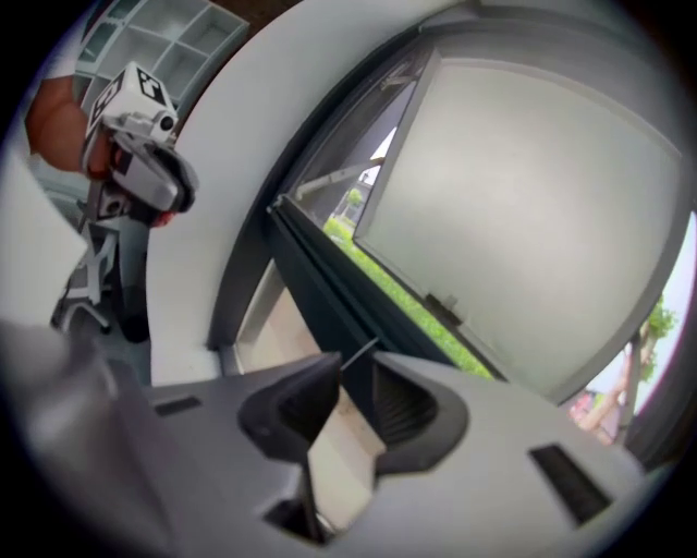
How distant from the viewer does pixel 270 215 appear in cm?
36.8

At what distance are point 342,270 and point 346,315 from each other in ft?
0.18

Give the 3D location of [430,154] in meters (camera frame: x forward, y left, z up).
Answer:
(0.388, -0.230, 0.350)

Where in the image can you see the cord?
(359,355)

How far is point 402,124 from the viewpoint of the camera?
0.39 m

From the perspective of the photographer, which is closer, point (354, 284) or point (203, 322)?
point (354, 284)

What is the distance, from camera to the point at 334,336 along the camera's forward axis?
19.5 cm

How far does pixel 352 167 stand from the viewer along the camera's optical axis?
0.44 metres

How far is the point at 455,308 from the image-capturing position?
15.03 inches

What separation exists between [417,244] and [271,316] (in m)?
0.68

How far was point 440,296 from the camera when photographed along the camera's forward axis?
1.351 ft

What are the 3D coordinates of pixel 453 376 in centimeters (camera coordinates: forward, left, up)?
(6.1, -4.7, -4.7)

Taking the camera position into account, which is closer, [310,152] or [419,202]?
[310,152]

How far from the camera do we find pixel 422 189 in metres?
0.43

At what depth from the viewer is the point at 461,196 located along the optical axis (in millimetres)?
350

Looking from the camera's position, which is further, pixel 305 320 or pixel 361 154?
pixel 361 154

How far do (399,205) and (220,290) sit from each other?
0.67m

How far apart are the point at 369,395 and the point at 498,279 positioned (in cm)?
37.4
